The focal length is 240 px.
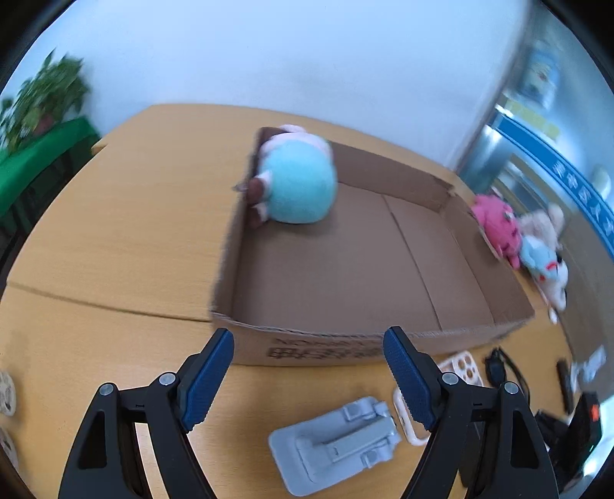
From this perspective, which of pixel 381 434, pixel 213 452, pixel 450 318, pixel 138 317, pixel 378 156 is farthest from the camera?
pixel 378 156

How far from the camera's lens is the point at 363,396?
0.663 feet

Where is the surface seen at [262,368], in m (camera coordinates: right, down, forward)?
(-0.040, 0.094, 0.198)

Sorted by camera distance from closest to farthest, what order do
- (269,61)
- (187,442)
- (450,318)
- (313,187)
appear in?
1. (187,442)
2. (313,187)
3. (450,318)
4. (269,61)

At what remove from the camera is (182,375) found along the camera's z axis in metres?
0.082

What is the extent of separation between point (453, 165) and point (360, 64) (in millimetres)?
720

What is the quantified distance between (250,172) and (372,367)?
0.257m

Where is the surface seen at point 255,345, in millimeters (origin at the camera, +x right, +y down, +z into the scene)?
(-36, 56, 154)

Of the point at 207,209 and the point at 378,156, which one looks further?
the point at 378,156

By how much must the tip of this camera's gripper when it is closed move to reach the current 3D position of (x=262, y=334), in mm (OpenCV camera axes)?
(-26, 7, 5)

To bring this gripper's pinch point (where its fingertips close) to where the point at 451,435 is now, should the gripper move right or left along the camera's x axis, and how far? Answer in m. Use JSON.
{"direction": "right", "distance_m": 0.040}

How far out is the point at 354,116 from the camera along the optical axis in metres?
0.799

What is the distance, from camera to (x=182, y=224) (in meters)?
0.278

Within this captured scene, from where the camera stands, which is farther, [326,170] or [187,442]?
[326,170]

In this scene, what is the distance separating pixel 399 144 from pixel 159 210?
1.001 meters

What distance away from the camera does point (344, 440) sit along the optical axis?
0.151m

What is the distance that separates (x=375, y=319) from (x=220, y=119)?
662 mm

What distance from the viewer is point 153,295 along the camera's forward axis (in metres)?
0.207

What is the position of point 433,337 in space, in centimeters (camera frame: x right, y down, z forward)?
(10.5, 6.2, 17.2)

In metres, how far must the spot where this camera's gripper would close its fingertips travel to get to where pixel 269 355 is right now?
0.062

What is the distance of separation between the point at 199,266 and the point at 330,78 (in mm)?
832

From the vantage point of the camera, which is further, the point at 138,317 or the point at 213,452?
the point at 138,317

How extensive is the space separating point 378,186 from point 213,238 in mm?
345

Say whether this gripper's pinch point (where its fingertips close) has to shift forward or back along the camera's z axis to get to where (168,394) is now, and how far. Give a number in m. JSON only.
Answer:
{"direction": "back", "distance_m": 0.063}

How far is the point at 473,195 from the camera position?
851 mm

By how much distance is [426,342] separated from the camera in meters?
0.181

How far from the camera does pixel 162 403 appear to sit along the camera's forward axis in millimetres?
62
